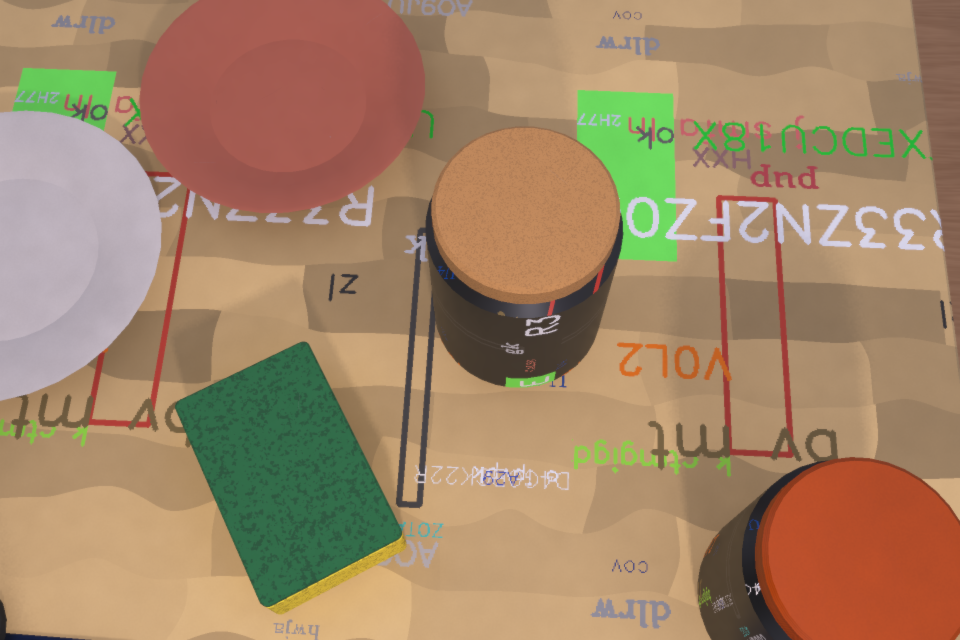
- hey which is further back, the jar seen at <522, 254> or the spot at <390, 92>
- The spot at <390, 92>
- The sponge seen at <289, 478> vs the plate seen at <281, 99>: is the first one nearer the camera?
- Yes
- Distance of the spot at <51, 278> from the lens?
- 56.6 centimetres
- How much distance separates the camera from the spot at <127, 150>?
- 58.3 centimetres
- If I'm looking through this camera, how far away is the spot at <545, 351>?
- 49.3 centimetres
